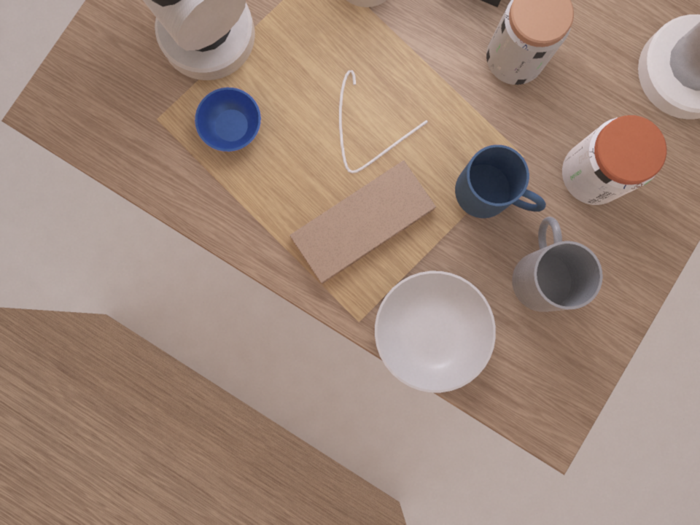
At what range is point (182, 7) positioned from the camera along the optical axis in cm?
73.8

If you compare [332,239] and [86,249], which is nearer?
[332,239]

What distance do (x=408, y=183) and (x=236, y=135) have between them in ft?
0.781

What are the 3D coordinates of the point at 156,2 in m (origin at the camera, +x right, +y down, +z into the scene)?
(-0.214, -0.288, 0.746)

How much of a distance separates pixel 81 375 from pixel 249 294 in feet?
2.223

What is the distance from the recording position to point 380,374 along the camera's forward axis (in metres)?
1.748

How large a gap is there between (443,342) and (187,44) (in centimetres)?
48.4

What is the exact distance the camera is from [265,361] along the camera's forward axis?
5.739 feet

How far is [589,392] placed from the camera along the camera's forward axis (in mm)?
874

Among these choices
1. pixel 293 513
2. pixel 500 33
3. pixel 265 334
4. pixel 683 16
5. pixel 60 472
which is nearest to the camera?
pixel 60 472

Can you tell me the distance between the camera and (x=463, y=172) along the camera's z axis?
84.1 centimetres

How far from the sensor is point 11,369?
0.951 m

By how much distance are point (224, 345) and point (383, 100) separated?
1019mm

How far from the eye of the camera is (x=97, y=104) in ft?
2.982

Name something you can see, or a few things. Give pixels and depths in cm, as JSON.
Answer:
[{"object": "bowl", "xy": [434, 332], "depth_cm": 87.7}]

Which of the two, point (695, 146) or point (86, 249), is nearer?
point (695, 146)

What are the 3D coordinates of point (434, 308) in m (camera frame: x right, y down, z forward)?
(0.110, 0.060, 0.880)

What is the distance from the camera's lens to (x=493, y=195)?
0.893 m
